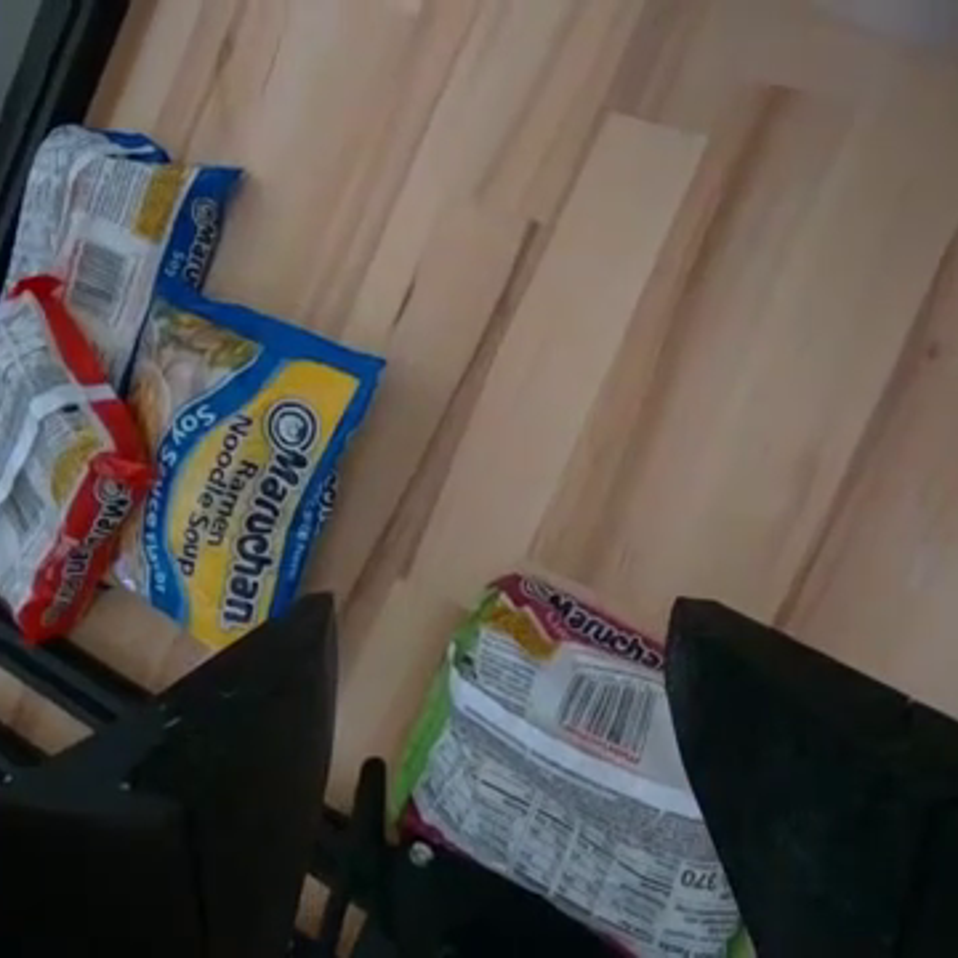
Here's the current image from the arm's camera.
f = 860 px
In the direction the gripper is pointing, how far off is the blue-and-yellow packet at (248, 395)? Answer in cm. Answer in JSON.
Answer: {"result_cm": 23.0}
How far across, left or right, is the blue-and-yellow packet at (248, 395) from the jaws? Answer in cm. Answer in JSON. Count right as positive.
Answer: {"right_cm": -8.3}
